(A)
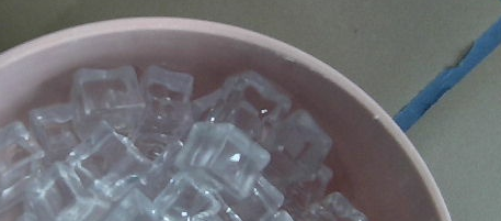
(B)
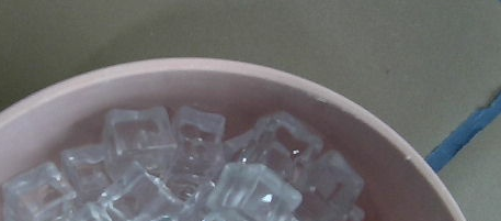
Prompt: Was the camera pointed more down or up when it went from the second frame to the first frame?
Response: down

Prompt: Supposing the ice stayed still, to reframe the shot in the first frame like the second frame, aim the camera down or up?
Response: up

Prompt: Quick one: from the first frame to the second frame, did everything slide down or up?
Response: down

